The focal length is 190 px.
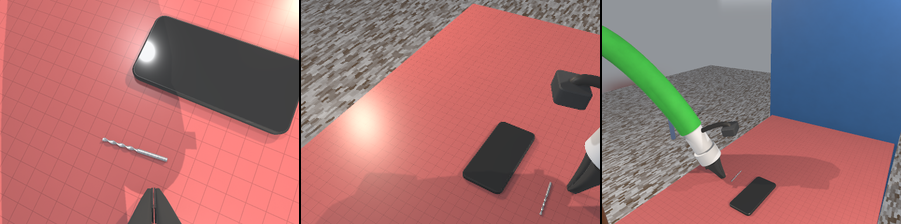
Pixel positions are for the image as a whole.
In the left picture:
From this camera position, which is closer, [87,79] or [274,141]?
[274,141]

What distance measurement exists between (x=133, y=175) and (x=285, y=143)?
5.29 inches

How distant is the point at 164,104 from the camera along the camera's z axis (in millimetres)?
178

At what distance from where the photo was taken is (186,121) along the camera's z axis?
0.174 m

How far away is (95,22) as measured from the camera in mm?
202

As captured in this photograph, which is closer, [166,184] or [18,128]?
[166,184]

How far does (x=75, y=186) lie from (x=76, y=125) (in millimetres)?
56

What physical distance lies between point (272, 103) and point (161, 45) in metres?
0.110

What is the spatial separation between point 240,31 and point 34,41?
0.214 meters

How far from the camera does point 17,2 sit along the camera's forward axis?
21.7 centimetres

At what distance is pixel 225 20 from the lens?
18.9cm

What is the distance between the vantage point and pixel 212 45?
0.176m

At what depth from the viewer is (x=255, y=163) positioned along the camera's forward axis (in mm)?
162

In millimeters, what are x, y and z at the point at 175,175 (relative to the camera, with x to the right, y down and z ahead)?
(23, 56, 166)

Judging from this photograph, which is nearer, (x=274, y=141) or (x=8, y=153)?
(x=274, y=141)

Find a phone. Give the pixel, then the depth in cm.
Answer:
[220,73], 17.1 cm

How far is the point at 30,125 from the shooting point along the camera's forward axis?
187 mm

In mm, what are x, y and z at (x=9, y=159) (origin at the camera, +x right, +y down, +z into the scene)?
(-135, 45, 183)
